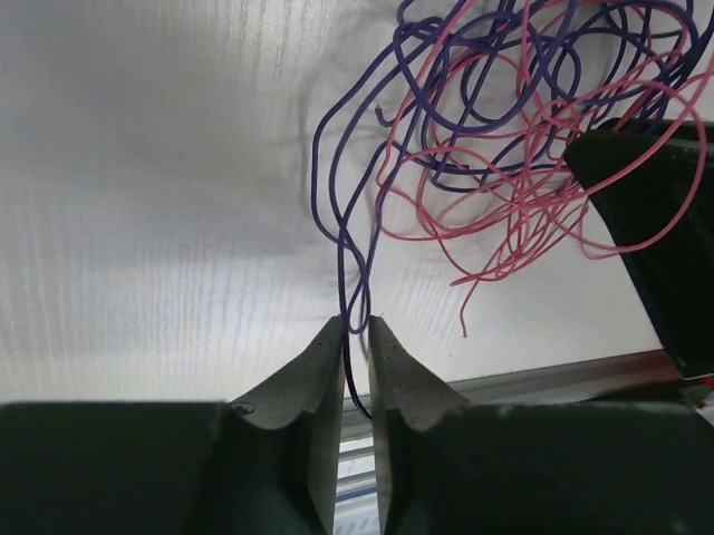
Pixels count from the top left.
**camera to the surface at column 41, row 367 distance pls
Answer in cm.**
Around 16.3 cm

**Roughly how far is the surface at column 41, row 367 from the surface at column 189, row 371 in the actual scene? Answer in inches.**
Around 2.1 in

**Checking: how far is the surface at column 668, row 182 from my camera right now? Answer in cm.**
Around 12.1 cm

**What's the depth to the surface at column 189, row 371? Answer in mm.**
Around 190 mm

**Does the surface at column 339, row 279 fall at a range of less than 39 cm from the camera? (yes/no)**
Yes

